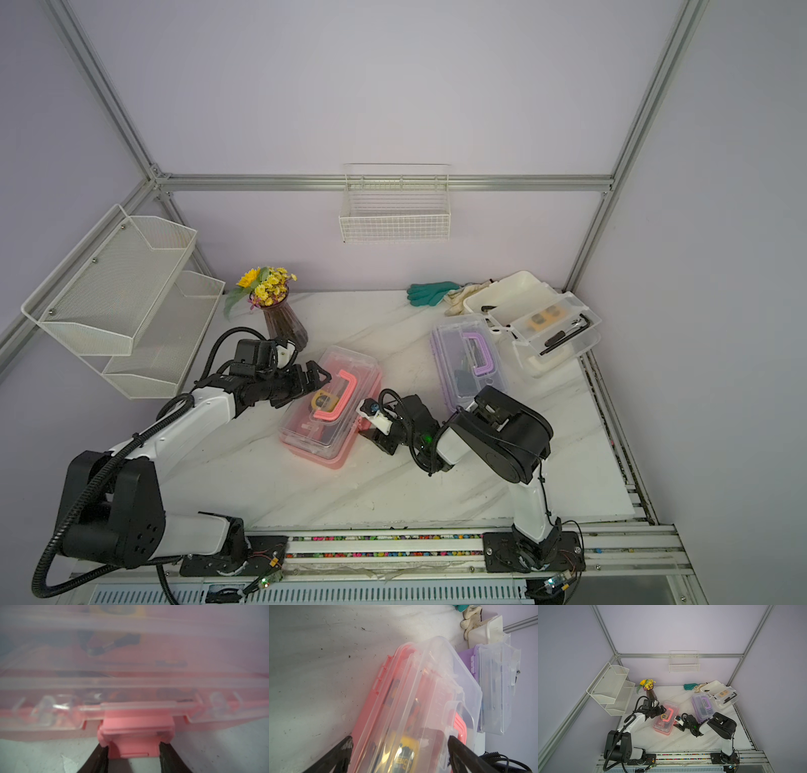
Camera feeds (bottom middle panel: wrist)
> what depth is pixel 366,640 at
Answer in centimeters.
Approx. 17.1 cm
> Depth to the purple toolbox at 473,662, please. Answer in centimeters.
Approx. 30.0 cm
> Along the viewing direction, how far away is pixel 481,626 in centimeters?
Approx. 37.8 cm
